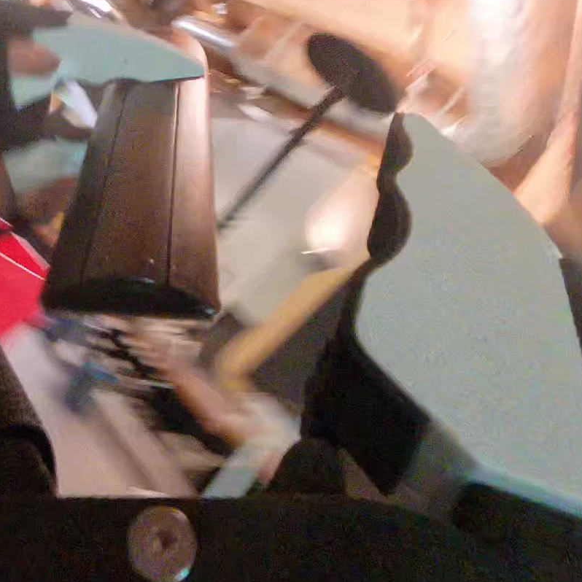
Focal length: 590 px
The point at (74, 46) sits 19 centimeters from the camera.
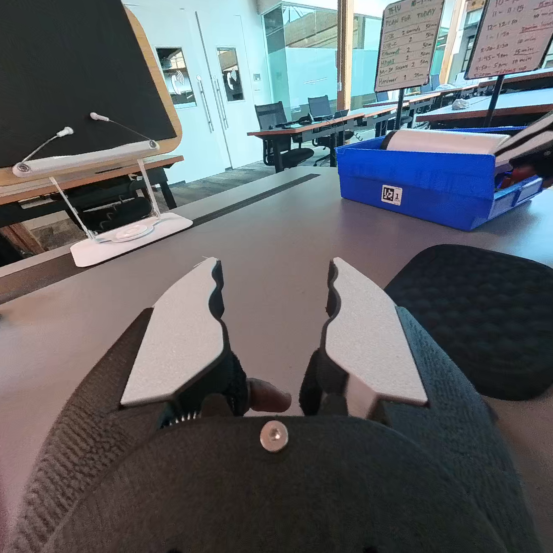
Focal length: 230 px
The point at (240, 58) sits 445 centimeters from the camera.
